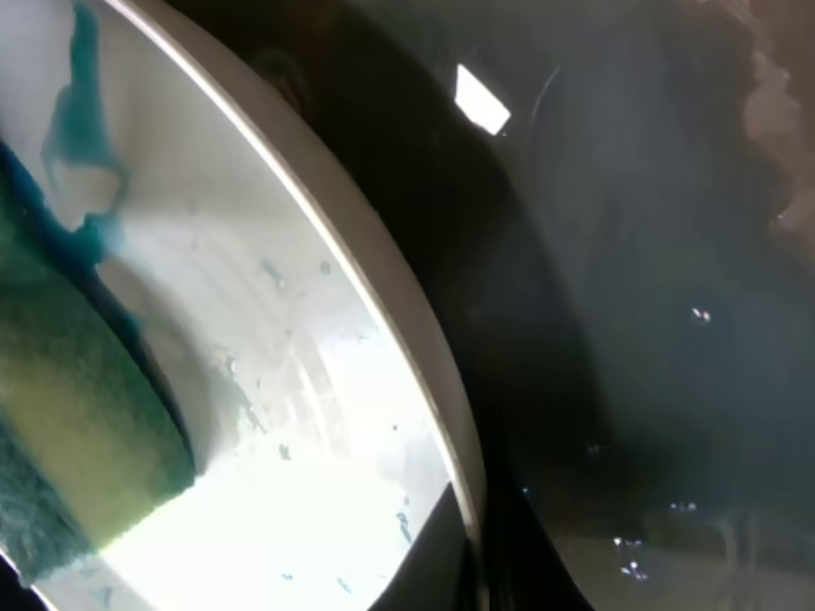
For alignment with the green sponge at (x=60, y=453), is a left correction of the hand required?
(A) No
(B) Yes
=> (B) Yes
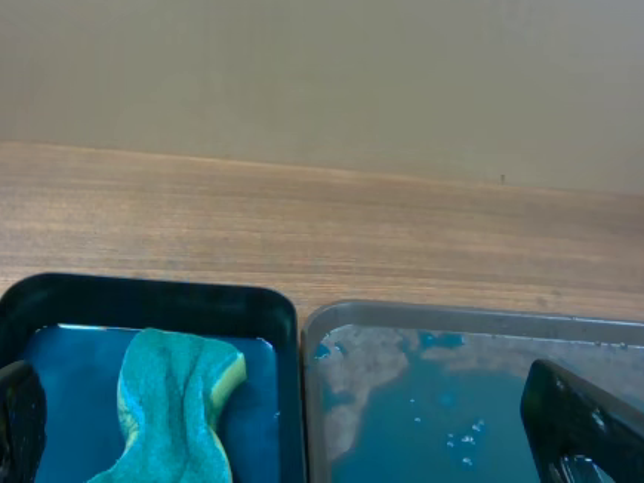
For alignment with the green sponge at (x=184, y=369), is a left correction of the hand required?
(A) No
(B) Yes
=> (B) Yes
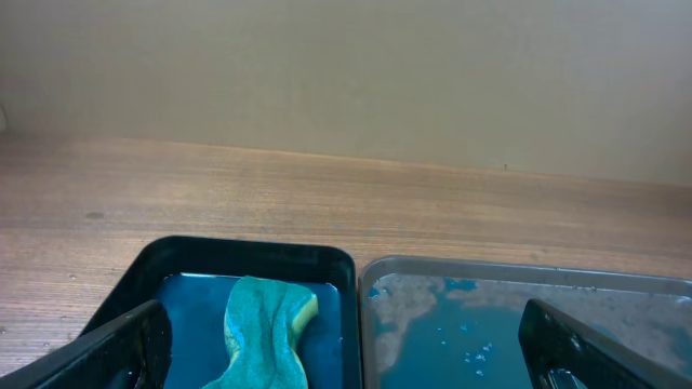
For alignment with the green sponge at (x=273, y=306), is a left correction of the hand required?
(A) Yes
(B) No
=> (A) Yes
